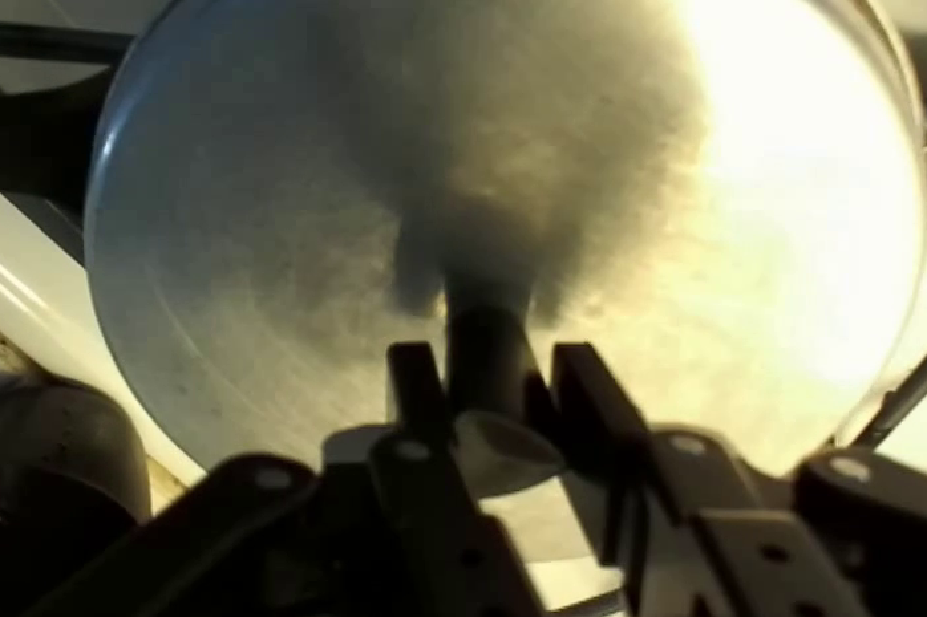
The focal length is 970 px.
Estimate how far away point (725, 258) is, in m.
0.17
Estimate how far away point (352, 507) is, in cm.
12.3
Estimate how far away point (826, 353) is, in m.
0.18
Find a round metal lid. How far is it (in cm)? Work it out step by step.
Position in the image: (526, 76)
Edges: (97, 148), (919, 160)
Size in pixels = √((919 - 97)² + (160 - 148)²) = 822 px
True size ≈ 13.3 cm
Distance from the camera = focal length × true size / size in pixels = 970 × 13.3 / 822 = 15.7 cm
